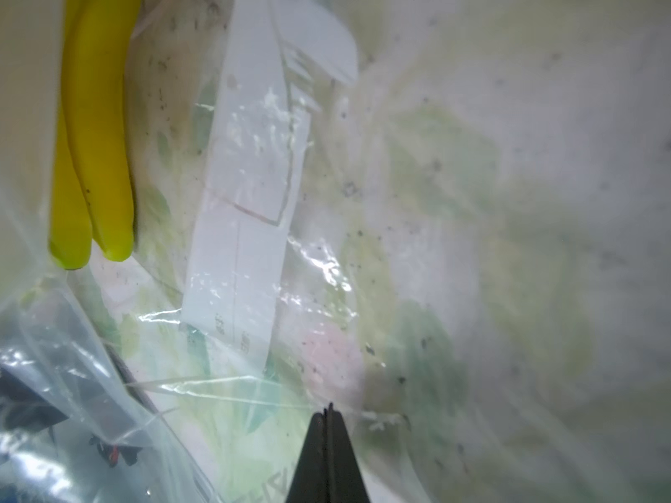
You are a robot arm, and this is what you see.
distance camera the bag @ column 236, row 383 Answer: 14.4 cm
Distance from the yellow banana @ column 101, row 143 to the bag @ column 236, row 383? Answer: 15.2 cm
depth from camera for the yellow banana @ column 101, row 143 Answer: 16.4 cm
From where the camera sits, does pixel column 370, row 398 lie nearer than pixel column 532, row 183? Answer: no
